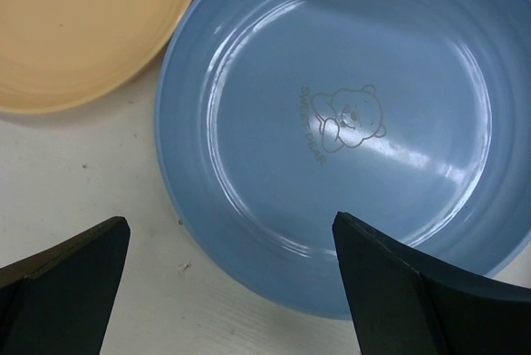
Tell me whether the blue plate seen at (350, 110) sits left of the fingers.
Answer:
No.
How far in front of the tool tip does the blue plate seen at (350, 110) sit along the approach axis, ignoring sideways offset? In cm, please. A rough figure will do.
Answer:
7
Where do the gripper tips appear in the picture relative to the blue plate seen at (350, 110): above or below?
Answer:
Below.
